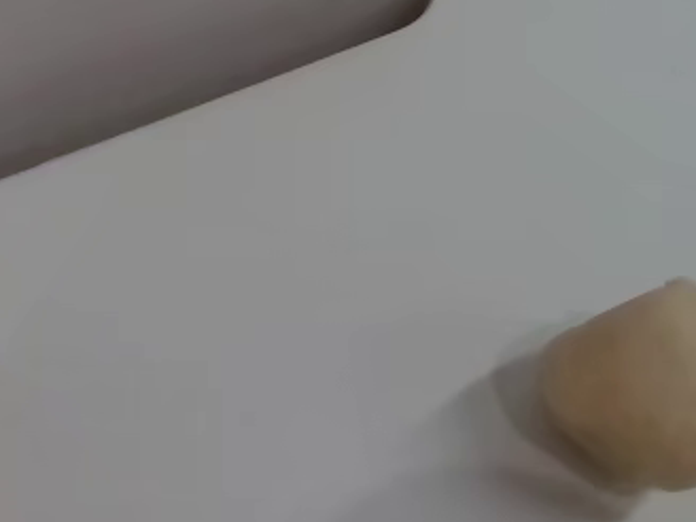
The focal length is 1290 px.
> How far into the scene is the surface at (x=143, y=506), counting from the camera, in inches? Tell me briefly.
Roughly 12.6 inches.
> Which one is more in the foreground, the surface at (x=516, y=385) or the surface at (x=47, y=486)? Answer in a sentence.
That's the surface at (x=47, y=486).
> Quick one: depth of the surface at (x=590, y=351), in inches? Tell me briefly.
Maybe 13.6 inches.
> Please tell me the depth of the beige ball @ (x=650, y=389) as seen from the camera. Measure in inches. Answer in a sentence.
The camera is 13.2 inches from the beige ball @ (x=650, y=389).
